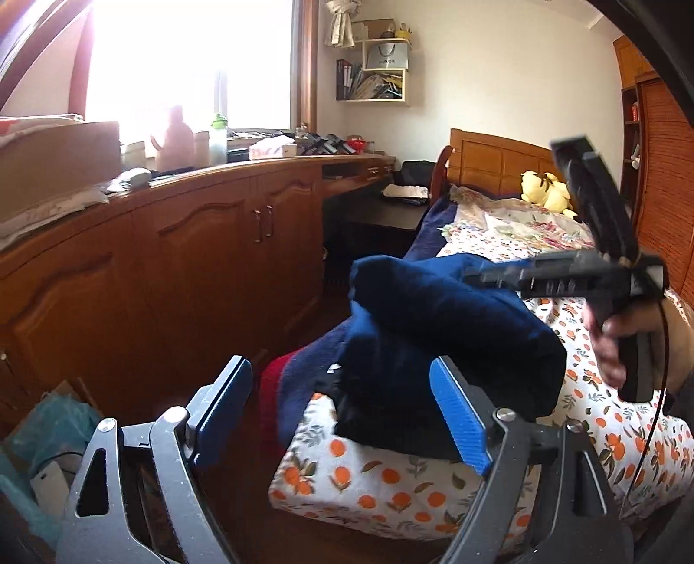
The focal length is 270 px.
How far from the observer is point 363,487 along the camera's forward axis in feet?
0.751

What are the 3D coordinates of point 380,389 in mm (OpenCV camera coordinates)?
(29, 69, 185)

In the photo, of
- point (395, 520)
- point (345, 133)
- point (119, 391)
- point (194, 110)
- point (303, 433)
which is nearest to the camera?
point (395, 520)

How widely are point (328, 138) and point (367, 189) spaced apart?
15.91 inches

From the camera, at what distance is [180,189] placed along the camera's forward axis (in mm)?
451

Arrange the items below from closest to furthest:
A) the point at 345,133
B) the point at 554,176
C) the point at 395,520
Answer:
the point at 395,520, the point at 554,176, the point at 345,133

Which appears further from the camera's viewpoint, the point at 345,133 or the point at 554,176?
the point at 345,133

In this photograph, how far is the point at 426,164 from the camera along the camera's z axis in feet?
5.438

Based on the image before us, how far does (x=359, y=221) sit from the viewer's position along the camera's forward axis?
129.2 cm

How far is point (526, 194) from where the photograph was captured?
4.466 ft

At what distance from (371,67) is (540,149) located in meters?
1.361

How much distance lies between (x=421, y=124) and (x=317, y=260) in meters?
1.480

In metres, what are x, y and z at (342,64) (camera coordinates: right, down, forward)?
(0.016, -1.662, 1.413)

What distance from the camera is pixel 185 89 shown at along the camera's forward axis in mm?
703

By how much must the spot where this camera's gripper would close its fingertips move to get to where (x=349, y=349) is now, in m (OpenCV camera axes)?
(0.007, 0.005, 0.058)

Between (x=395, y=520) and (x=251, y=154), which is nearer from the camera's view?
(x=395, y=520)

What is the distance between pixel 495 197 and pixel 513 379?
5.779 feet

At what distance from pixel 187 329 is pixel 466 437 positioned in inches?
24.94

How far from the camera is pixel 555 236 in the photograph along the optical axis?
99.6cm

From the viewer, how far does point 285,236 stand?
841 millimetres

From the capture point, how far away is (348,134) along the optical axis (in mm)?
1913

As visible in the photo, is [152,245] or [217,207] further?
[217,207]

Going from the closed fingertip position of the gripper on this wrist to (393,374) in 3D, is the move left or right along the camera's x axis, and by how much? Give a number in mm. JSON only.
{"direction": "right", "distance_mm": 37}

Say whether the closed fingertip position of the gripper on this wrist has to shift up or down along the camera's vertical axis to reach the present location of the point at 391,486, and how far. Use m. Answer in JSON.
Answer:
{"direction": "down", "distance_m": 0.163}

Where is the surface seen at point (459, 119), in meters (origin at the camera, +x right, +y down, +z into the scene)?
(0.885, -1.294, 1.543)

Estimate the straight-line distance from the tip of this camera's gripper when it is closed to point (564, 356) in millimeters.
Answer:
181

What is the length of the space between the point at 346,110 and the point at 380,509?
7.575 feet
